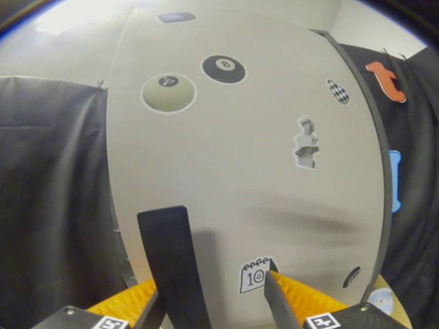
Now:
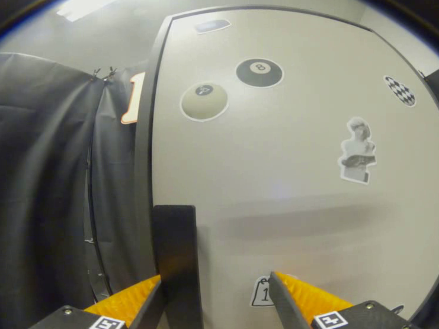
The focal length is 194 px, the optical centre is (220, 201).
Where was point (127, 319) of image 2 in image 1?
on the gripper
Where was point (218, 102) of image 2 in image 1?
[185, 95]
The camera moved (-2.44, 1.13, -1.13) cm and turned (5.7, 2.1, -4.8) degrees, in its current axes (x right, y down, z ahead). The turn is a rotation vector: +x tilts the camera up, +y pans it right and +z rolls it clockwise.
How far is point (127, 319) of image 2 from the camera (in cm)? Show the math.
In image 1: it moves with the camera, so can't triangulate
Depth ≈ 7.7 cm
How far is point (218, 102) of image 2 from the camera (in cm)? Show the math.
In image 1: (185, 95)
Lens distortion: too large to triangulate
Depth ≈ 14.4 cm
